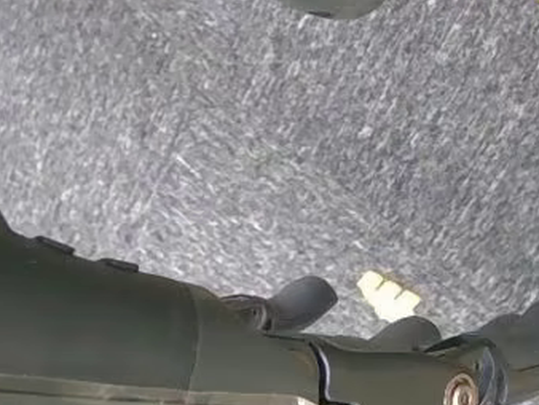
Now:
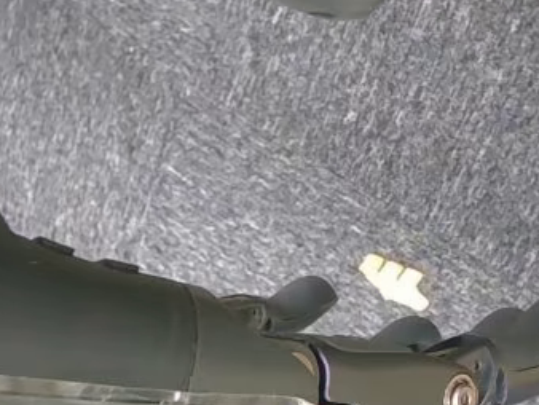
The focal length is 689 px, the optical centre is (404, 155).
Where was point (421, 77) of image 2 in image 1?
[441, 101]
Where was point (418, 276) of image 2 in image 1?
[416, 300]
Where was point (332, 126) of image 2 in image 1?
[346, 139]
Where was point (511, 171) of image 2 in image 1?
[521, 208]
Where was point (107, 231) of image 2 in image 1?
[111, 212]
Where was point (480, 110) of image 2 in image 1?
[497, 143]
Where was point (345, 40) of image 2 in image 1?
[368, 54]
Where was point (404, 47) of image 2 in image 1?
[427, 69]
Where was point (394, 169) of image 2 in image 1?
[403, 190]
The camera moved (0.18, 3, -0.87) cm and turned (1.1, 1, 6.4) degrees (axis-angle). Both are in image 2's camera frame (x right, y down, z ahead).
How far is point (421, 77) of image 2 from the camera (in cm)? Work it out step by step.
Match in image 1: (441, 101)
Lens distortion: small
With the camera's turn undone = (441, 101) rotated by (-1.1, -1, -6.4) degrees = (423, 111)
Shift in y = 111 - 77 = 34 px
Pixels from centre = 111 - 155 = -44 px
Depth = (focal length * move down - pixels from centre * move ahead) / shift = (689 * 3 - (-44) * (-0.87)) / 34 = (2067 - 38.28) / 34 = 2028.72 / 34 = 59.7 cm
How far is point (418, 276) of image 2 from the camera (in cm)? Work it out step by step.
Match in image 1: (416, 300)
Lens distortion: small
With the camera's turn undone = (416, 300) rotated by (-1.1, -1, -6.4) degrees = (421, 312)
Shift in y = 312 - 276 = 36 px
Pixels from centre = 312 - 155 = 157 px
Depth = (focal length * move down - pixels from centre * move ahead) / shift = (689 * 3 - 157 * (-0.87)) / 36 = (2067 - (-136.59)) / 36 = 2203.59 / 36 = 61.2 cm
